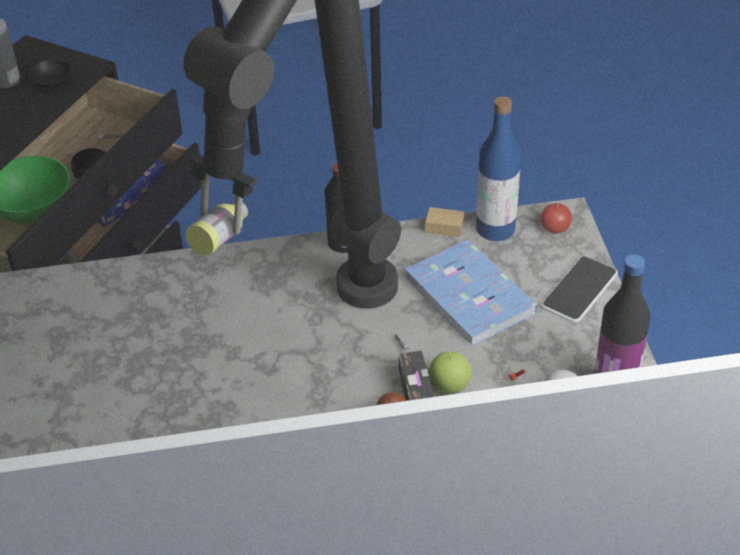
| the book at (x=470, y=292) depth | 240 cm |
| depth of the bottle at (x=498, y=177) | 242 cm |
| 3D distance between the phone at (x=579, y=289) and the book at (x=470, y=292) | 20 cm |
| pixel (x=191, y=216) behind pixel (x=414, y=396) (depth) | 154 cm |
| pixel (x=733, y=446) vs pixel (x=511, y=217) closest | pixel (x=733, y=446) |
| distant one of pixel (x=670, y=418), the phone at (x=579, y=289) | the phone at (x=579, y=289) |
